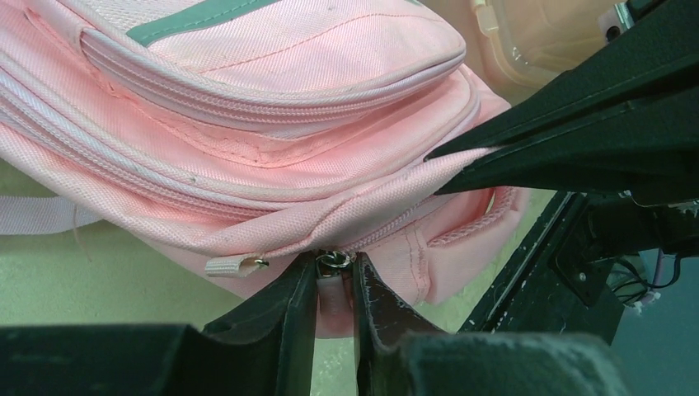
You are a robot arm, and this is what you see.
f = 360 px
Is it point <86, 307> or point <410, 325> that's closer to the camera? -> point <410, 325>
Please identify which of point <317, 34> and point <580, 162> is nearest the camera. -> point <580, 162>
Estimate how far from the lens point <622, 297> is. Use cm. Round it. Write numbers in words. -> forty-two centimetres
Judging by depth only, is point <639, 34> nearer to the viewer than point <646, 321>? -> yes
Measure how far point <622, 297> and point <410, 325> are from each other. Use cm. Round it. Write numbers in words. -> forty-seven centimetres
